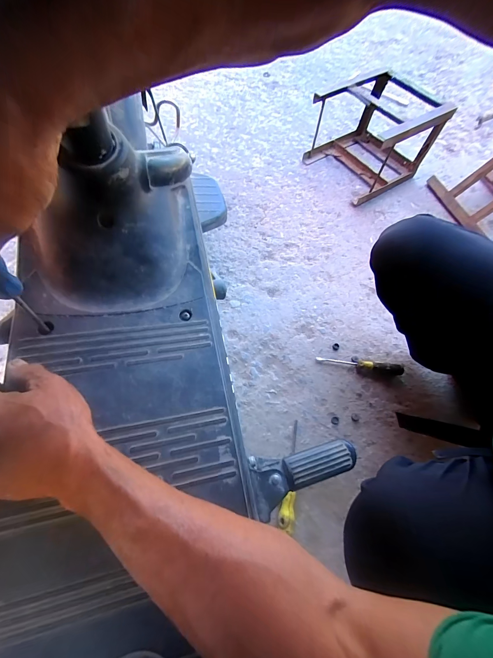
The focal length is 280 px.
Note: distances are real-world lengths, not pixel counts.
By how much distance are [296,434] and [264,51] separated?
57.5 centimetres

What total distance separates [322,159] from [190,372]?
0.983 meters

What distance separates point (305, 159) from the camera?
0.964m

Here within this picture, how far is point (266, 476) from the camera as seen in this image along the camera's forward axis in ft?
1.069

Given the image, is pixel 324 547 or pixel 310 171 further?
pixel 310 171

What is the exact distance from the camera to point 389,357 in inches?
26.01

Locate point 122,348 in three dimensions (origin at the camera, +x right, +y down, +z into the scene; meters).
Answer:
(-0.140, 0.022, 0.311)

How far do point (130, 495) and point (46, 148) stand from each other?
9.15 inches

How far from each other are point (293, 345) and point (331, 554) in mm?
403

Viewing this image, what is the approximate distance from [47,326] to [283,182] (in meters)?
0.850

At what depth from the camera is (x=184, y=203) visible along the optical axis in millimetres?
385

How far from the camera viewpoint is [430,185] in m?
0.926

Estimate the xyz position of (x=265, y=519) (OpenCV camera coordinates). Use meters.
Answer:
(0.021, 0.215, 0.311)

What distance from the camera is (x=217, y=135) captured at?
982 millimetres

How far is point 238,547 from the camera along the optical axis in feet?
0.660

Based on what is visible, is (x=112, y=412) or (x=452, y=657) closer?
(x=452, y=657)

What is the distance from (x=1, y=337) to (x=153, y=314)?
185 millimetres

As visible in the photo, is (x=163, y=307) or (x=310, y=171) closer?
(x=163, y=307)

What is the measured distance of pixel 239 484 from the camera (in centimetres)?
27.6

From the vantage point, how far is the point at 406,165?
36.95 inches

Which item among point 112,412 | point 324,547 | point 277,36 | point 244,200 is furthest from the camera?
point 244,200

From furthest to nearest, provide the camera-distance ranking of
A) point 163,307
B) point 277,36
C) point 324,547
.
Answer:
point 324,547
point 163,307
point 277,36

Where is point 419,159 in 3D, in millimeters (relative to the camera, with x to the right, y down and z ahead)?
(568, -557, 905)
